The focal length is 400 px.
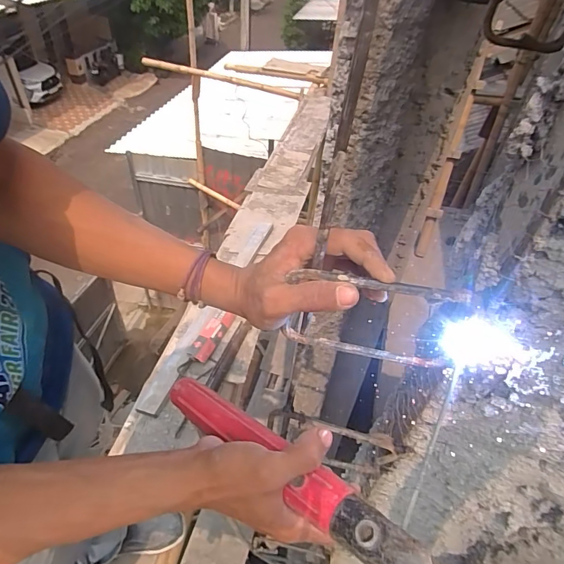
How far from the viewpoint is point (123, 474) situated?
0.964 feet

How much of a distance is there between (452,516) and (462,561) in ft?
0.356

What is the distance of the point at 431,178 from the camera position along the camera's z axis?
0.855 meters

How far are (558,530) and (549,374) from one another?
22.0cm

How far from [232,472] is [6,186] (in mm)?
271

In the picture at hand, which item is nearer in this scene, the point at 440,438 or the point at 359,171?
the point at 440,438

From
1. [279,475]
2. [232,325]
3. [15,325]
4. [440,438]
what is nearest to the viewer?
[279,475]

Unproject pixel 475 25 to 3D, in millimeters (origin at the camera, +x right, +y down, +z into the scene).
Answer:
(319, -424, 663)

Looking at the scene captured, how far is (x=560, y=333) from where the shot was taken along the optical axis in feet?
0.921

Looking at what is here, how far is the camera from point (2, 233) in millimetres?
325

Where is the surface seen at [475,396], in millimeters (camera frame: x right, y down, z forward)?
(171, 100, 353)

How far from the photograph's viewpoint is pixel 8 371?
0.342m

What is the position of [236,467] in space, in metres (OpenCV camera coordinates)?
(-0.032, 0.130, 0.282)

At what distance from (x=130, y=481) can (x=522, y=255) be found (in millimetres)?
309

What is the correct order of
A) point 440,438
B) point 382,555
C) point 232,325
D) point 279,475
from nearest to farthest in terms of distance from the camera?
point 382,555, point 279,475, point 440,438, point 232,325

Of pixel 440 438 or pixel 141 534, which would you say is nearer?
pixel 440 438

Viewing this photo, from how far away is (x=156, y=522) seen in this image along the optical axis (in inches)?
41.12

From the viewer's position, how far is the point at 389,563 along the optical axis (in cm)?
22.4

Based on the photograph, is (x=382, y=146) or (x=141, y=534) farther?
(x=141, y=534)

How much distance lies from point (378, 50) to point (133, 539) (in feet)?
3.879

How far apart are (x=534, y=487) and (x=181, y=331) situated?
1.423 metres

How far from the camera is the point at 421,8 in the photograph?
47.8 cm

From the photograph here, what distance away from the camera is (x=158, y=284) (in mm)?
341
